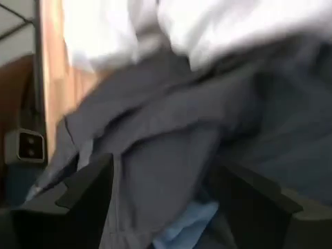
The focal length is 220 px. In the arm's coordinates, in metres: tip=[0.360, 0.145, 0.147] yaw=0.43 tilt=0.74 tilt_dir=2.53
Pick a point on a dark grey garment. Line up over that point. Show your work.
Dark grey garment: at (184, 131)
Going straight down, the gripper lands at: (190, 170)
Gap right in the image ≈ -0.005 m
Gap up in the image ≈ 0.030 m
Image right, in the arm's axes = (cos(yaw), sin(yaw)) = (cos(0.43), sin(0.43)) = (0.909, 0.417)
Image up, in the arm's axes = (-sin(yaw), cos(yaw)) = (-0.417, 0.909)
Move = gap right × image right + gap up × image up = -0.005 × (0.909, 0.417) + 0.030 × (-0.417, 0.909) = (-0.017, 0.025) m
Target = tip + move = (0.360, 0.145) + (-0.017, 0.025) = (0.343, 0.170) m
Distance to move = √((-0.017)² + 0.025²) = 0.030 m
Already lined up (within 0.02 m)? 0.030 ≥ 0.02, so no
